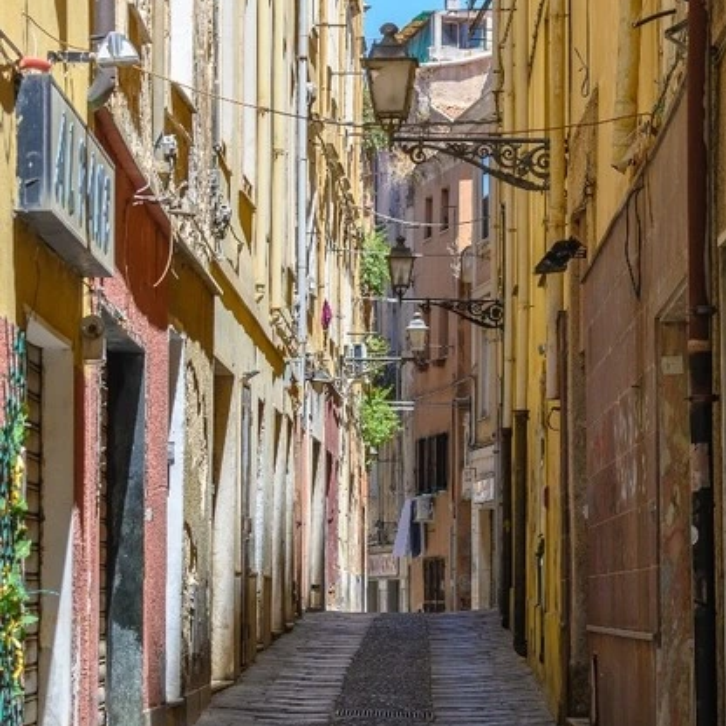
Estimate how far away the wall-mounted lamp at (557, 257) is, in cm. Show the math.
Opposite edges: (535, 274), (581, 242)
True size ≈ 35.7 cm
Size in the image = sqrt((581 - 535)^2 + (274 - 242)^2) = 56 px
Focal length ≈ 2330 px
Distance from the camera = focal length * true size / size in the image = 2330 * 35.7 / 56 = 1485.4 cm
